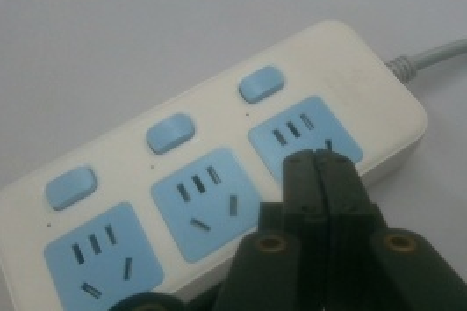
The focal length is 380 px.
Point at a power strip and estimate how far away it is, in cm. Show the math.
Location: (123, 222)
Endpoints: (9, 289), (400, 82)
Apparent size = sqrt((400 - 9)^2 + (289 - 82)^2) = 442 px
Actual size: about 16.7 cm
Depth = focal length * actual size / apparent size = 380 * 16.7 / 442 = 14.4 cm
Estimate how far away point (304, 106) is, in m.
0.157
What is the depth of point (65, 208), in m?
0.142
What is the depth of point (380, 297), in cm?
6.6
